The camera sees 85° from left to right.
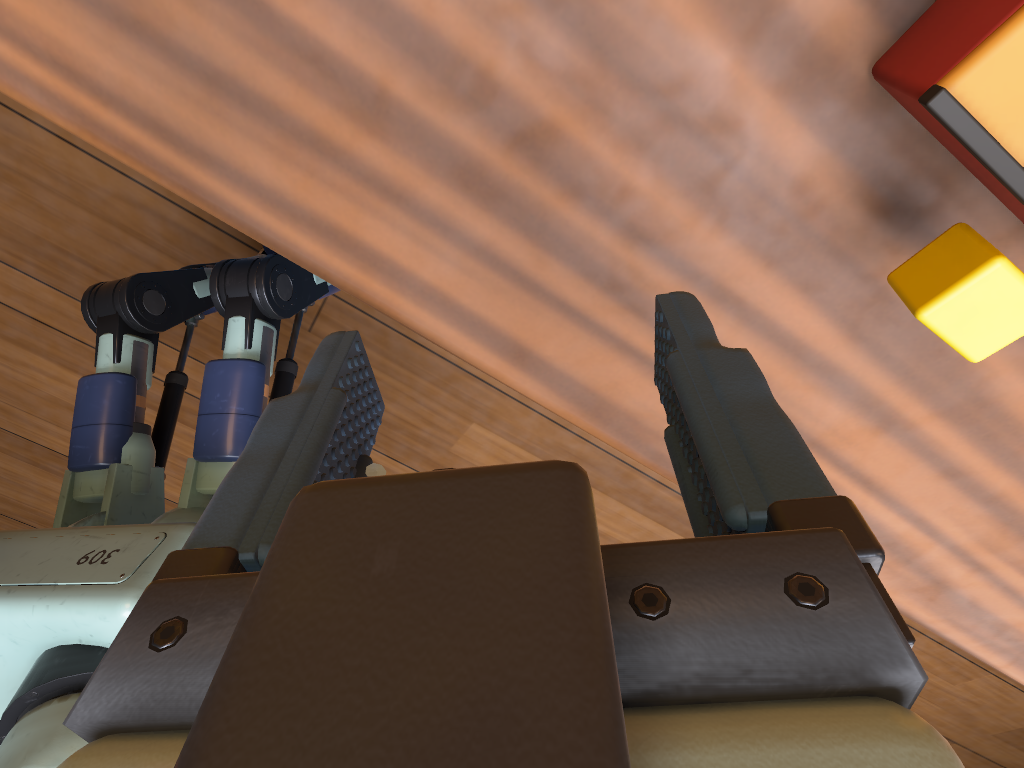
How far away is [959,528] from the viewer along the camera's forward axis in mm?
364

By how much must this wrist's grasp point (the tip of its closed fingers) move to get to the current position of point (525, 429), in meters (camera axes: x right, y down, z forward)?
(0.034, 0.122, 1.230)

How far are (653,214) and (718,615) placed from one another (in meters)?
0.224

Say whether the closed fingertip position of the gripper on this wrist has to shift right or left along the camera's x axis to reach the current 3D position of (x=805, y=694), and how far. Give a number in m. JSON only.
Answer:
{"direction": "right", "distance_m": 0.031}

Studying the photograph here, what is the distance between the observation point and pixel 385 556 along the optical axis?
49 millimetres

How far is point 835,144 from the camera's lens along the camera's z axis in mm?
230

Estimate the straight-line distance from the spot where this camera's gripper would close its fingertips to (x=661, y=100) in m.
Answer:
0.142

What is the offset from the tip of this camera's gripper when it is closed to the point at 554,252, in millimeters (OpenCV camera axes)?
(21, -56, 116)

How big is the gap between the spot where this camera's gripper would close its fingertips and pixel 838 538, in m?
0.102

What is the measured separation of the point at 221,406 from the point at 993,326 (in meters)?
0.676

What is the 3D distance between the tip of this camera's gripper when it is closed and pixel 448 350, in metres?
0.169

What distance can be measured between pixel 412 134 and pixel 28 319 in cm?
157.2

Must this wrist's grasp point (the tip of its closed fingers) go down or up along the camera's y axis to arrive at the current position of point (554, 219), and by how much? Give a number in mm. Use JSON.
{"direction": "up", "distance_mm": 70}

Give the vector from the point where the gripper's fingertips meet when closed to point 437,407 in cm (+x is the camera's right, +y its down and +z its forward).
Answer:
(-18.4, 6.7, 121.6)

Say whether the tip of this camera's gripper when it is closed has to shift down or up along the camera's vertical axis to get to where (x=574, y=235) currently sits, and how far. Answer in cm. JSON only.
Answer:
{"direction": "up", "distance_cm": 6.3}

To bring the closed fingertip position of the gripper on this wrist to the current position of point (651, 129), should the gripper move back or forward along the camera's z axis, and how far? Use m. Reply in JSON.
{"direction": "forward", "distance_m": 0.076}

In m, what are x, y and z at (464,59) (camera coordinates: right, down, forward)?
(-0.019, -0.132, 0.226)

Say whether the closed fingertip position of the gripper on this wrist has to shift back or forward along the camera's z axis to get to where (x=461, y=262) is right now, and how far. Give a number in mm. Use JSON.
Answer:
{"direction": "forward", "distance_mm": 125}

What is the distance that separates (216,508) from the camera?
0.103m

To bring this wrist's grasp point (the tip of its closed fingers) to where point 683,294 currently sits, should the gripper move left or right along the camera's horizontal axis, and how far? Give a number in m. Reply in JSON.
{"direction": "right", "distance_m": 0.044}
